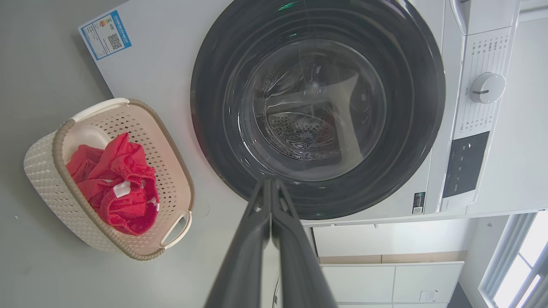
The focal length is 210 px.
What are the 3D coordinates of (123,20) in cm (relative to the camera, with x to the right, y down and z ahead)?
(-27.1, -23.4, 37.2)

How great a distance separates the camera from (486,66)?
298 mm

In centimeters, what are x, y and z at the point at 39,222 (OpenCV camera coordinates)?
(-38.2, 11.9, 32.7)

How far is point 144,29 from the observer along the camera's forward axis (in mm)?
376

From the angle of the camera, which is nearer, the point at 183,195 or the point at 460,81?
the point at 460,81

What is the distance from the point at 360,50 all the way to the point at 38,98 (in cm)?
56.8

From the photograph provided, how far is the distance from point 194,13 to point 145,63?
0.138m

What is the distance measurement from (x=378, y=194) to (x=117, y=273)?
57.3cm

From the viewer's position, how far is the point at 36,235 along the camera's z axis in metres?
0.320

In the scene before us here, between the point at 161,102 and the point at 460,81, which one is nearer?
the point at 460,81

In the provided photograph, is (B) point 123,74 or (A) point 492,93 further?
(B) point 123,74

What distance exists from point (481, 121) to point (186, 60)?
1.712ft

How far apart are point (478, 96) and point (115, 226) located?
2.001 ft

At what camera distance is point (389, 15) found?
300 millimetres

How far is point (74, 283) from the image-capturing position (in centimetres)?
36.2

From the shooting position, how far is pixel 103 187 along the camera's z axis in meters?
0.315

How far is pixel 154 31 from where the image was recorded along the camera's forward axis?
1.233 feet

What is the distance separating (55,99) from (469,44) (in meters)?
0.695

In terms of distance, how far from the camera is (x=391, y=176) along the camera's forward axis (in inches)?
15.76

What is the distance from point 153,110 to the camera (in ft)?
1.463

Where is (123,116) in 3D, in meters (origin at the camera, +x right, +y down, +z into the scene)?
(-0.295, -0.066, 0.415)
